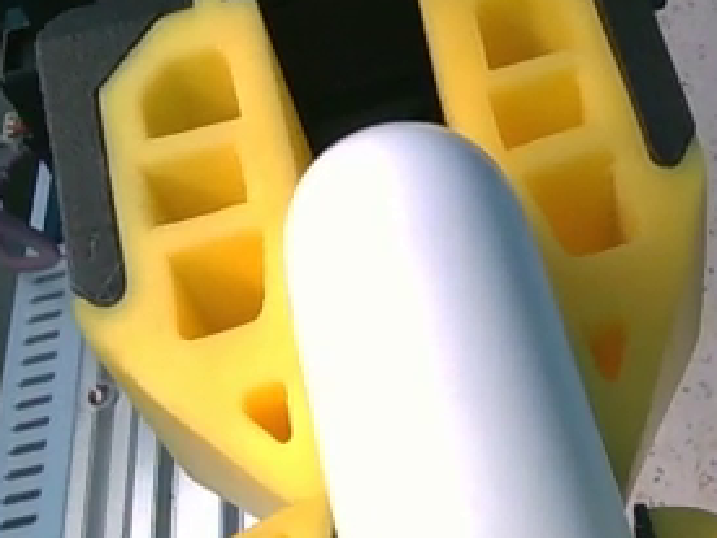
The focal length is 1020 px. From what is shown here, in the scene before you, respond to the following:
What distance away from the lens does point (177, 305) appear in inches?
4.27

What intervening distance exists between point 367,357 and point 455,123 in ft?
0.132

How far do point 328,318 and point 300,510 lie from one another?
0.019 meters

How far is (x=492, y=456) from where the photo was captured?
7.3cm

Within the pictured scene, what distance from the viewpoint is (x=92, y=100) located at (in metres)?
0.118

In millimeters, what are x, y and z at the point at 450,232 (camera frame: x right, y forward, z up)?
(8, 82, 3)

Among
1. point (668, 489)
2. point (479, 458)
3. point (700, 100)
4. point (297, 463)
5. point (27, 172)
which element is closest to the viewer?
point (479, 458)

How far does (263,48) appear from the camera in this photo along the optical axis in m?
0.116

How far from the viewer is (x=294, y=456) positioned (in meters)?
0.100

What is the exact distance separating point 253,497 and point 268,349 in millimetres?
15

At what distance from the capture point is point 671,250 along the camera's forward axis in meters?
0.101

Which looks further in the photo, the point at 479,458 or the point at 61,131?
the point at 61,131

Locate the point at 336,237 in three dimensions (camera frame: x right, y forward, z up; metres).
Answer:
(-0.002, 0.085, 0.003)

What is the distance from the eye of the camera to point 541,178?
0.107 metres

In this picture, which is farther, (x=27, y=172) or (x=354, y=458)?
(x=27, y=172)

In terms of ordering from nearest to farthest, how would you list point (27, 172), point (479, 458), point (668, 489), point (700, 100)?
point (479, 458) → point (668, 489) → point (700, 100) → point (27, 172)

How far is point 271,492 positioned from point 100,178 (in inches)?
1.55

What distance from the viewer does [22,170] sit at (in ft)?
1.822

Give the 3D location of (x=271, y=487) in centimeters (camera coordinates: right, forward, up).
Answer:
(-0.8, 10.0, -2.0)

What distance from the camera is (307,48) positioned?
0.492ft

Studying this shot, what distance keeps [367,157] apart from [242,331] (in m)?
0.027

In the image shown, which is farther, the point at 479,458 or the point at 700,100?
the point at 700,100
